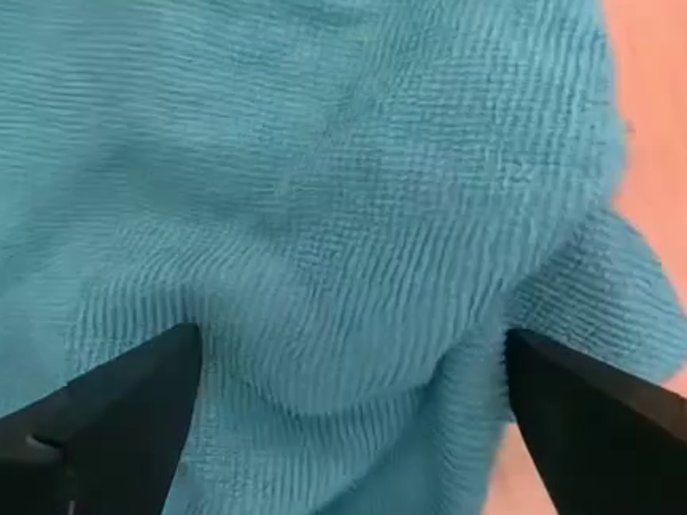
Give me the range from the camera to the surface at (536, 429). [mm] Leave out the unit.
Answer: 96
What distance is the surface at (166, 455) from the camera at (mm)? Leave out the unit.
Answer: 85
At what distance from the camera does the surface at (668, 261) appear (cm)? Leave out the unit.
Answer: 16.6
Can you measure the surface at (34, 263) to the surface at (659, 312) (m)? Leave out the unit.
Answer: 0.139
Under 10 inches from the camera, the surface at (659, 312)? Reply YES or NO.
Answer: YES
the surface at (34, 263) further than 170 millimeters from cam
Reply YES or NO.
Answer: NO
